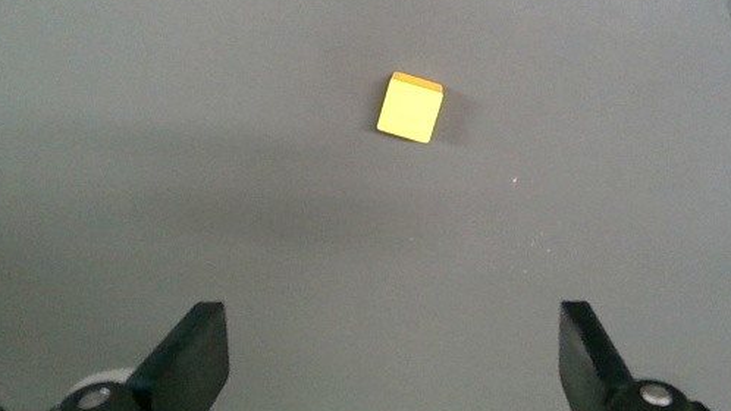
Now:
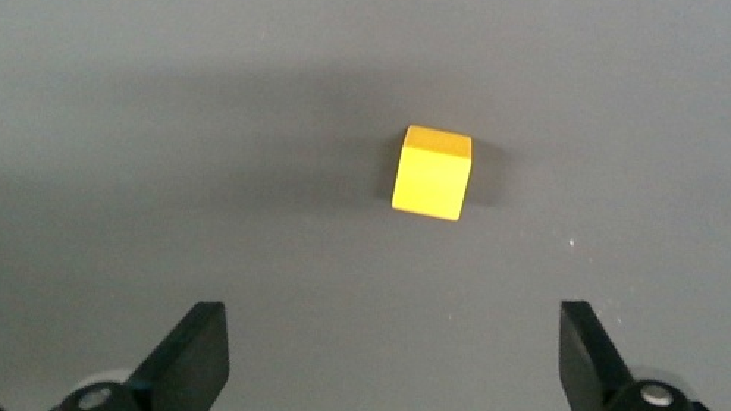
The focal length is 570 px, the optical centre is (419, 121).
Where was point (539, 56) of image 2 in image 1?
[500, 25]
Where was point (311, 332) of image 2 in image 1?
[294, 247]
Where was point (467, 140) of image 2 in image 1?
[439, 86]
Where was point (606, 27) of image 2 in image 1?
[552, 7]
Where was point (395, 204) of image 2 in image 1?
[379, 127]
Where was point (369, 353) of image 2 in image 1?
[341, 268]
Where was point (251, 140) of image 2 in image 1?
[264, 74]
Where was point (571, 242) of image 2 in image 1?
[515, 180]
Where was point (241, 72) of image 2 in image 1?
[264, 17]
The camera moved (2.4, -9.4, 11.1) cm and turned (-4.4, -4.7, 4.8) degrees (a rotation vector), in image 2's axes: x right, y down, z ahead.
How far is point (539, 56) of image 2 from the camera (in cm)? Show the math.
Match in image 1: (500, 25)
Lens distortion: small
Without the rotation = (500, 25) rotated by (4.4, 4.7, -4.8) degrees = (540, -31)
Disparity in y = -31 - 56 = -87 px
Pixels from centre = -31 - 121 = -152 px
Depth = (focal length × move down - pixels from centre × move ahead) / disparity = (570 × (-9.4) - (-152) × 11.1) / (-87) = (-5358 - (-1687.2)) / (-87) = -3670.8 / (-87) = 42.2 cm
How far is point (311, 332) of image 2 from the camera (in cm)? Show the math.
Match in image 1: (294, 247)
Lens distortion: small
Without the rotation = (294, 247) rotated by (4.4, 4.7, -4.8) degrees = (352, 208)
Disparity in y = 208 - 332 = -124 px
Pixels from centre = 208 - 121 = 87 px
Depth = (focal length × move down - pixels from centre × move ahead) / disparity = (570 × (-9.4) - 87 × 11.1) / (-124) = (-5358 - 965.7) / (-124) = -6323.7 / (-124) = 51.0 cm
